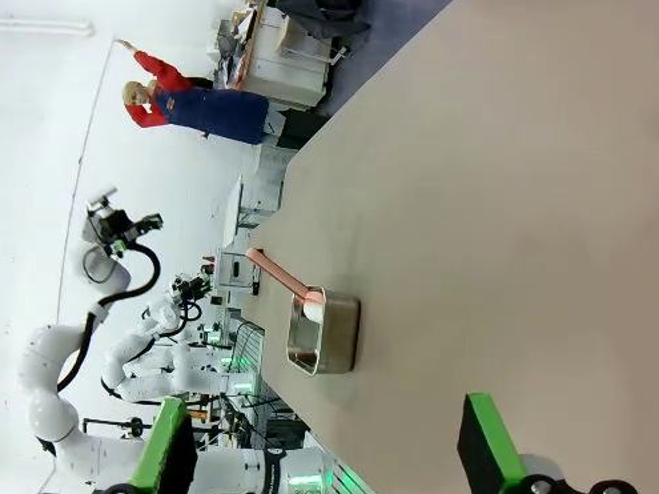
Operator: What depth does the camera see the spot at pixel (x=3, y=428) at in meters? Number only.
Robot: 4.24
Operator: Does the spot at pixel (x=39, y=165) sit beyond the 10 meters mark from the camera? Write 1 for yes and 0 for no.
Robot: 0
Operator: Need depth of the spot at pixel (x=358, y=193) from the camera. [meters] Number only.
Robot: 0.74
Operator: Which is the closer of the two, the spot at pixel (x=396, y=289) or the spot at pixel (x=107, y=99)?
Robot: spot at pixel (x=396, y=289)
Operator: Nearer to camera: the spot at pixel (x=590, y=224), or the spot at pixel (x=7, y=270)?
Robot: spot at pixel (x=590, y=224)
